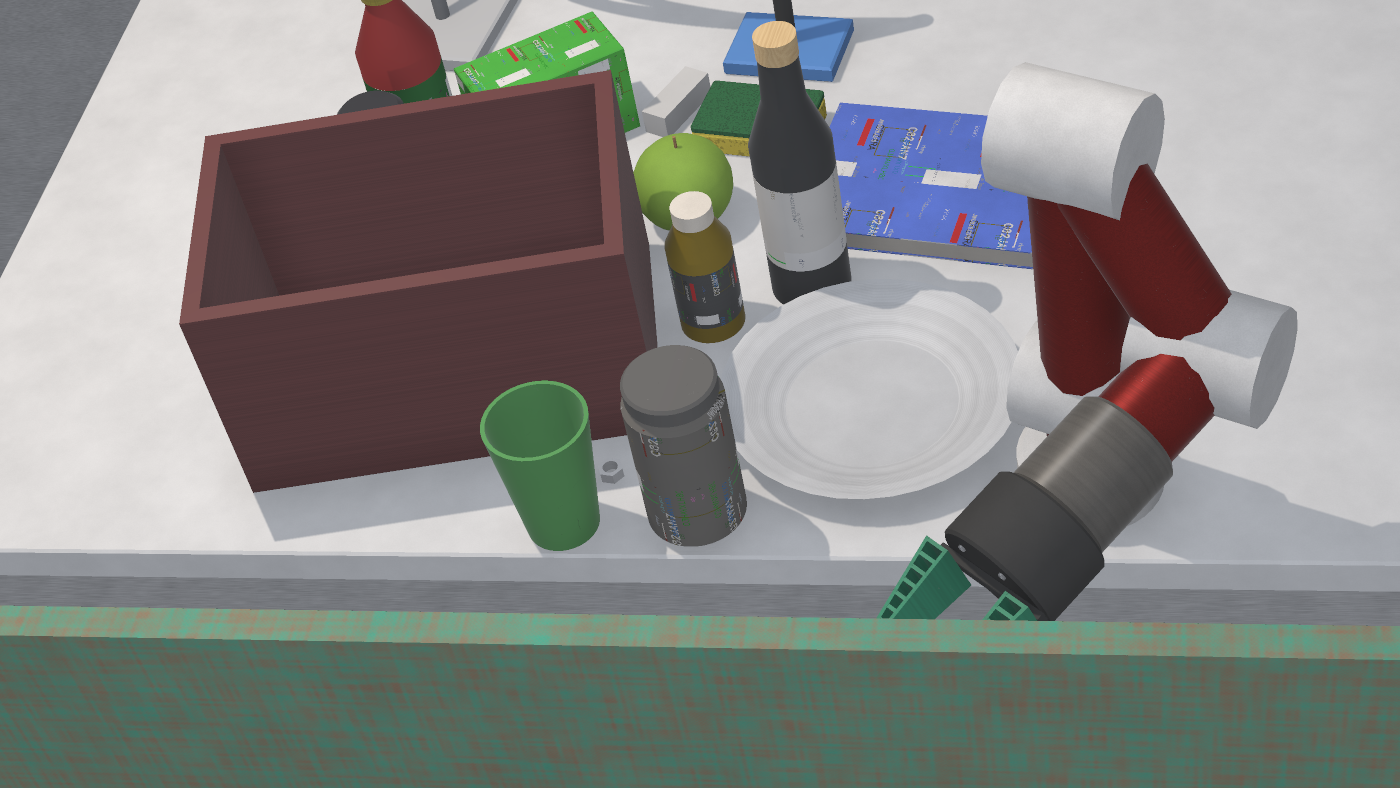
Give the depth of the nut at 609,466 relative to the camera.
=> About 1.6m.
I need the actual distance from the jar at 683,445 to the bottle at 703,271, not the on-screen one.
=> About 0.2m.
Camera-to-bottle at 703,271 range?
=> About 1.6m.
Are the camera and the surface at 979,388 less than 1m apart? True or false?
=> False.
